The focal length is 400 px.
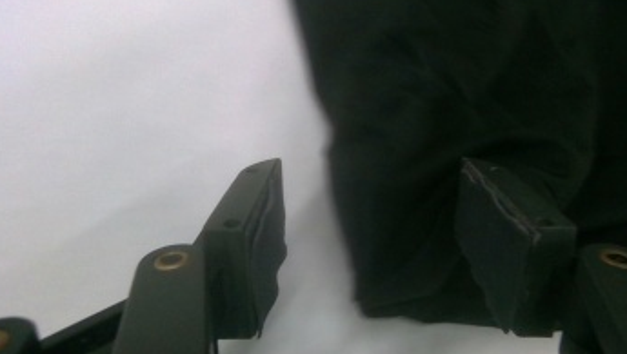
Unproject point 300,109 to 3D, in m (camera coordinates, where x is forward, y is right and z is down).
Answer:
(0.159, -0.005, -0.027)

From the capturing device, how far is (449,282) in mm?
116

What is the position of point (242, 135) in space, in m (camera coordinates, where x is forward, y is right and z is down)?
(0.149, -0.026, -0.016)

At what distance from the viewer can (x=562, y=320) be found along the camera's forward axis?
0.223 feet

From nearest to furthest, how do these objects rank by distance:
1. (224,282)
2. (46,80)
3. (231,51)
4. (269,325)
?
1. (224,282)
2. (269,325)
3. (46,80)
4. (231,51)

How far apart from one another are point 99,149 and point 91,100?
0.068 ft

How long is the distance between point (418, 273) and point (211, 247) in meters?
0.066

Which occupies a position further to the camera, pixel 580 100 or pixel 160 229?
pixel 580 100

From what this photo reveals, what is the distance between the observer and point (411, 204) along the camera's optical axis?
0.401 ft

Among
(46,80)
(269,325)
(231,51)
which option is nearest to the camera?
(269,325)

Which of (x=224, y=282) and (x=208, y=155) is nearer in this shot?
(x=224, y=282)

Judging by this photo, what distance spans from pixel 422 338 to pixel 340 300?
0.027 meters

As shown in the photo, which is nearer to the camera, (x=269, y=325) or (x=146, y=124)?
(x=269, y=325)

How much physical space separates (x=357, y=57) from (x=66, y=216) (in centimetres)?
11.2

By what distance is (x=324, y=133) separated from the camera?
153 mm

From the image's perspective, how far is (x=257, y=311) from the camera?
78mm

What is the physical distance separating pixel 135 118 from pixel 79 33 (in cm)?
4.5

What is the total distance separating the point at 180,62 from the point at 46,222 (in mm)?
74

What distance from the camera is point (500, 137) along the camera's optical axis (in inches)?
5.63

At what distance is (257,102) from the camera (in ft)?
0.514

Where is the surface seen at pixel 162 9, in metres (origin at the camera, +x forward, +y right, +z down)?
(0.167, -0.064, -0.071)

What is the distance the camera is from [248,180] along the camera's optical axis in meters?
0.094

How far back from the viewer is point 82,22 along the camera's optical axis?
15.7 cm
